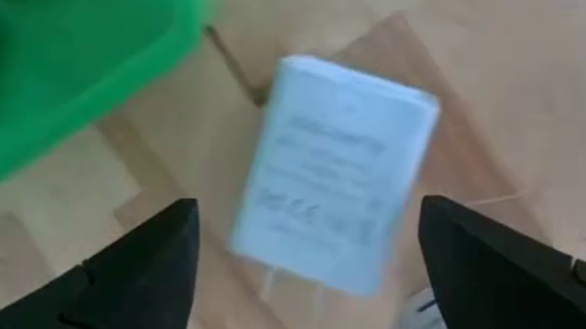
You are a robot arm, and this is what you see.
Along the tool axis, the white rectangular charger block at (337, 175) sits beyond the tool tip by 0.6 centimetres.
